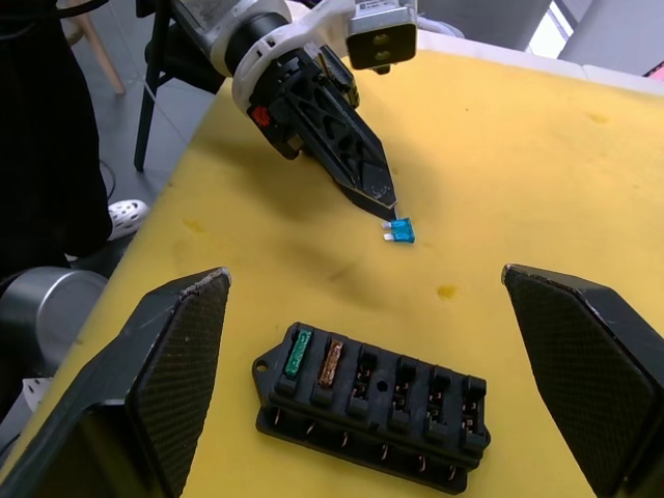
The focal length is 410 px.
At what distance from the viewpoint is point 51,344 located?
0.32 m

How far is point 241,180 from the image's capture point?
26.6 centimetres

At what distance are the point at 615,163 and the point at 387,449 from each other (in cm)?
33.6

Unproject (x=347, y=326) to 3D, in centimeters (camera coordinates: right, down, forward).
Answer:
(0.7, 4.2, 21.2)

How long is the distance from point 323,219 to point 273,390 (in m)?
0.12

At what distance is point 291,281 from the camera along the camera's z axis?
0.732ft

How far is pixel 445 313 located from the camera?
0.738 feet

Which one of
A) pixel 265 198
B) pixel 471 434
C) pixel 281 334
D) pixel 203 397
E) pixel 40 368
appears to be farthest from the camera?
pixel 40 368

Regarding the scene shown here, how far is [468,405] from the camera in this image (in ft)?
0.55

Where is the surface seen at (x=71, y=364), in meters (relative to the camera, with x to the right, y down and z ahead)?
(-0.119, 0.053, 0.180)

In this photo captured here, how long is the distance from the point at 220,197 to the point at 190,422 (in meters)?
0.20

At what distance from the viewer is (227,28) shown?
0.831 feet

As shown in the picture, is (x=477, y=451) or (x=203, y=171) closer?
(x=477, y=451)

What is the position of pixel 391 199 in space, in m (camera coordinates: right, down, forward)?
(0.030, -0.024, 0.208)

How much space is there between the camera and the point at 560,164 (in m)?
0.34

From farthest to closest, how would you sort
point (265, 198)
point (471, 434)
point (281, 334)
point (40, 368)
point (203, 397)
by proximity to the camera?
point (40, 368)
point (265, 198)
point (281, 334)
point (471, 434)
point (203, 397)

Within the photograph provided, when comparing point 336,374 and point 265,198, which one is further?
point 265,198

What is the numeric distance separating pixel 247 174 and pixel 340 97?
0.08 m

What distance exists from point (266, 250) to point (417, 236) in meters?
0.10

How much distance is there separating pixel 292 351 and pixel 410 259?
103mm

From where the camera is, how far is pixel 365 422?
6.14 inches

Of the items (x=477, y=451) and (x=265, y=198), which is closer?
(x=477, y=451)

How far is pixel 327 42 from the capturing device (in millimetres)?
243
